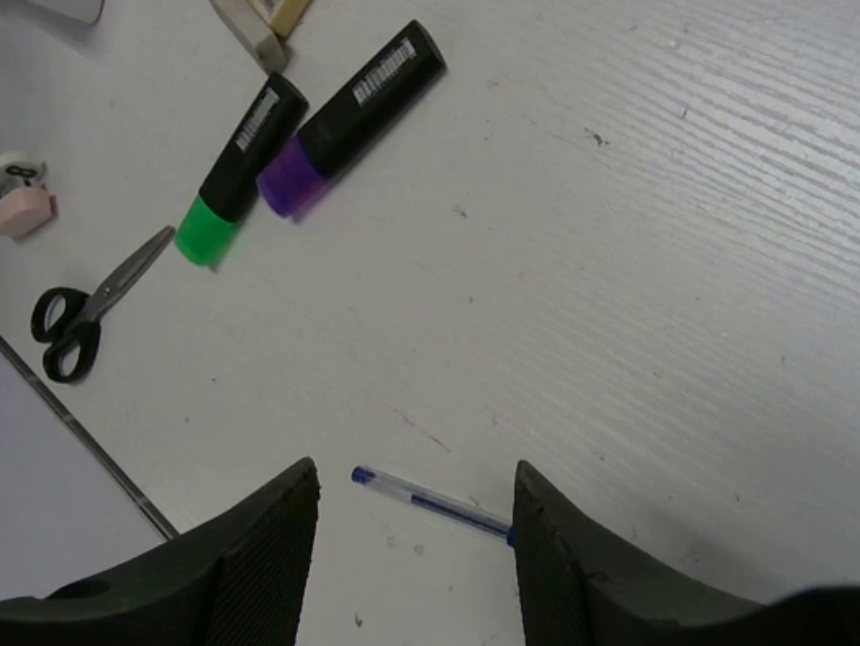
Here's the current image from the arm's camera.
the green highlighter located at (228, 195) horizontal offset from tool tip = 0.103 metres left
the purple highlighter located at (398, 74) distance (gripper tips) = 0.195 metres
L/R offset from the fingertips to the blue pen = 0.012 metres left
the blue pen approach-axis distance ahead of gripper = 0.076 metres
